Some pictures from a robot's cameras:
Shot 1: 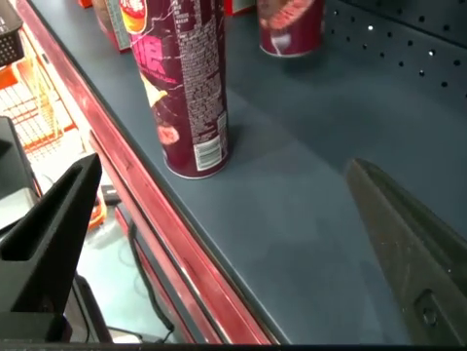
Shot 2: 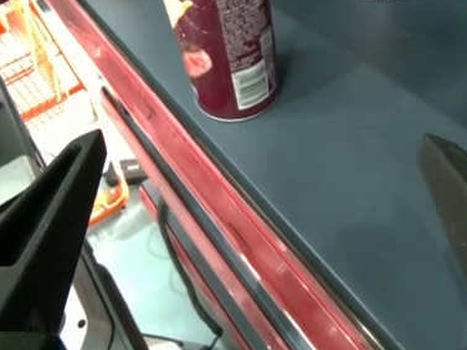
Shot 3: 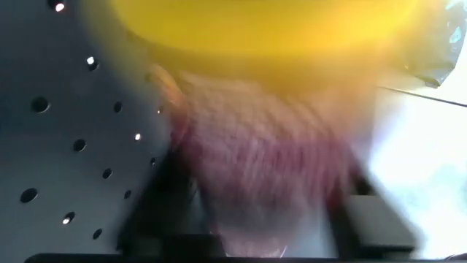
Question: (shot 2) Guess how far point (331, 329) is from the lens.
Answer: About 22.5 cm from the camera.

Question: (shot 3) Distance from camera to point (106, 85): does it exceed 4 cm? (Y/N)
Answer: Y

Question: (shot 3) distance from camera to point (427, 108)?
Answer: It's roughly 29.5 cm from the lens.

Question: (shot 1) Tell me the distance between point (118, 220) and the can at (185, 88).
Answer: ~112.6 cm

